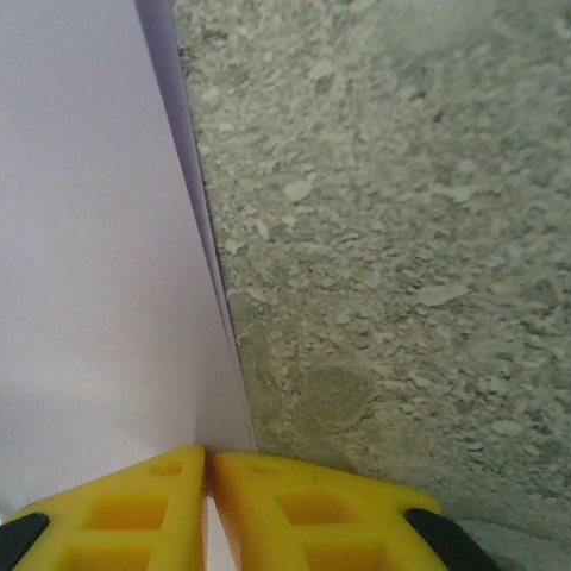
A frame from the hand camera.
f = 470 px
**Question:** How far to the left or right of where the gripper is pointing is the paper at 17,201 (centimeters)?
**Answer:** Roughly 4.1 cm left for the paper at 17,201.

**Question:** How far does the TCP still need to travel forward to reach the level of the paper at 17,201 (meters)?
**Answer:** 0.019 m more.

